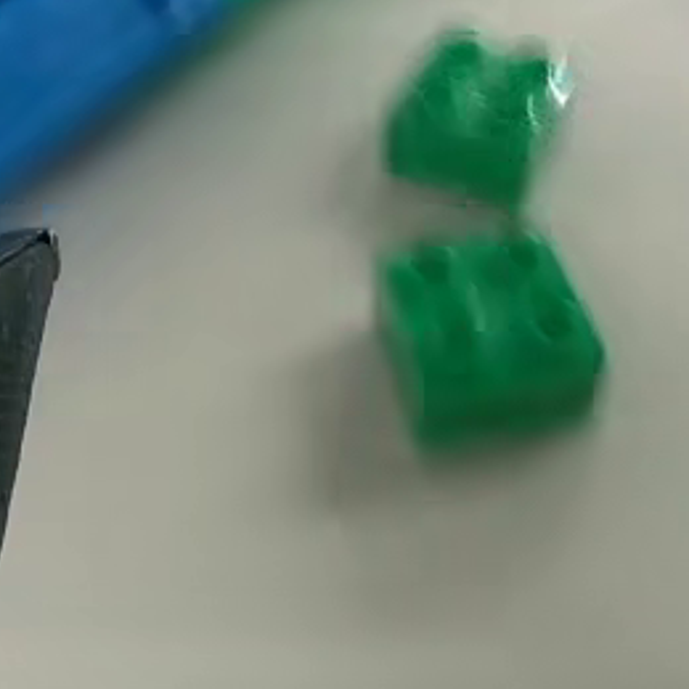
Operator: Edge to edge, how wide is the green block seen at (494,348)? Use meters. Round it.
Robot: about 0.03 meters
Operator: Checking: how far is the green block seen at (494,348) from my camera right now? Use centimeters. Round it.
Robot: about 16 centimeters
